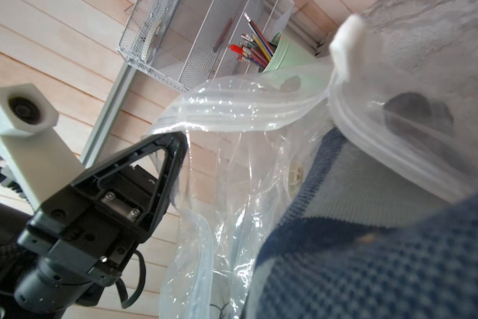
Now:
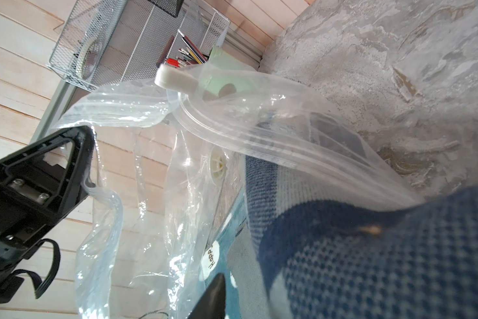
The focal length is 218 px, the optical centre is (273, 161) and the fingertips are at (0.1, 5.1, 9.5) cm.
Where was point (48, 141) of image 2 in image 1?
[140, 149]
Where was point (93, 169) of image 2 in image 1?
[182, 179]
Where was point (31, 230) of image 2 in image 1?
[123, 249]
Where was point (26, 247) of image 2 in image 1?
[120, 272]
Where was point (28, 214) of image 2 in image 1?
[119, 232]
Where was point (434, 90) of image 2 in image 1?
out of view
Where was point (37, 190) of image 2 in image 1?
[127, 205]
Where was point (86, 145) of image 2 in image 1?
[179, 154]
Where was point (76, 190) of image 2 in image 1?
[165, 205]
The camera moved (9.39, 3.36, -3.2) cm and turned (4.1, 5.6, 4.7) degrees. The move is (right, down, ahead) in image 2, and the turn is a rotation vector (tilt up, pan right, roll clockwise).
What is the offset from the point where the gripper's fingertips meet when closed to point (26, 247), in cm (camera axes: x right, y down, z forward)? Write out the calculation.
Match in image 1: (120, 272)
Lens distortion: small
With the camera's turn undone = (120, 272) rotated by (-4.1, -5.6, -4.7) degrees = (90, 317)
Shift in y = 317 − 247 = 70 px
Pixels from centre = 317 − 161 = 156 px
Depth = (focal length × move down − pixels from centre × move ahead) / shift = (218 × 3.36 − 156 × (-3.2)) / 70 = (732.48 − (-499.2)) / 70 = 1231.68 / 70 = 17.6 cm
Right of the camera ≈ -20.0 cm
Down from the camera ≈ 6.6 cm
From the fingertips = (right, down, depth) − fingertips = (-20.0, 6.6, 17.6) − (0.1, 5.1, 9.5) = (-20.1, 1.5, 8.1) cm
If I closed now, would that point be between the fingertips? no
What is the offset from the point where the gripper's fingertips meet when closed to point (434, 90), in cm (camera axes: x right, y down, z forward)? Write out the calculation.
Match in image 1: out of view, so can't triangulate
Estimated depth ≈ 19.1 cm
Right of the camera ≈ 14.2 cm
Down from the camera ≈ -5.8 cm
From the fingertips = (right, down, depth) − fingertips = (14.2, -5.8, 19.1) − (0.1, 5.1, 9.5) = (14.1, -10.9, 9.6) cm
If I closed now, would that point be between the fingertips? no
